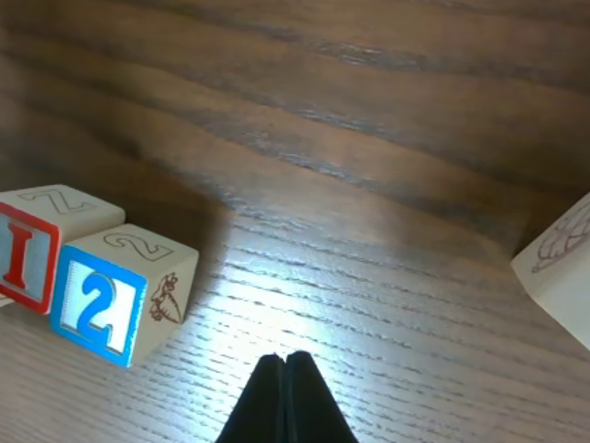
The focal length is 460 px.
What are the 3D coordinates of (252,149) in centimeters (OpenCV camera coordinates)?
(-1.3, -2.2, 13.6)

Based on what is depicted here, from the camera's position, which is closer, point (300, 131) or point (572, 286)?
point (572, 286)

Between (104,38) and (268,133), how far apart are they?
6.4 cm

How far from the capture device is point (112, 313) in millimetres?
124

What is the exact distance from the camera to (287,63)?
129 mm

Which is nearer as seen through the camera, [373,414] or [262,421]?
[262,421]

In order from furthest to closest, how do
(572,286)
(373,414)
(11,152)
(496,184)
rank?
(11,152) → (373,414) → (496,184) → (572,286)

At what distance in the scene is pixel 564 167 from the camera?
0.115m

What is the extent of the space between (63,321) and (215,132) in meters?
0.072

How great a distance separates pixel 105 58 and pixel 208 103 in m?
0.039

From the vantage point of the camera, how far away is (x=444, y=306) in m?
0.129

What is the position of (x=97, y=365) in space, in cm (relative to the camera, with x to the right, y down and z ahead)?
(-7.5, 5.5, 17.0)

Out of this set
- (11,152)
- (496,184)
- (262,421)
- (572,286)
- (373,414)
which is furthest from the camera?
(11,152)

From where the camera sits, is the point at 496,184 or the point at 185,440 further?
the point at 185,440

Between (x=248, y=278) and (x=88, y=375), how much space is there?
8.2 cm

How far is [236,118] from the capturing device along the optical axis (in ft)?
0.447

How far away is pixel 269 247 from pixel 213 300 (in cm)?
2.8

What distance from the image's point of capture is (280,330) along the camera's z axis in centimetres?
14.5

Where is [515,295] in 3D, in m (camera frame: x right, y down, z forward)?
(0.059, 0.020, 0.123)

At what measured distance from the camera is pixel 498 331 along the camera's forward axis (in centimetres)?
12.6

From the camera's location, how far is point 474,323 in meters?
0.128

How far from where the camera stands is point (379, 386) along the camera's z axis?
13.9 cm

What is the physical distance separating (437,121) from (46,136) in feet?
0.428
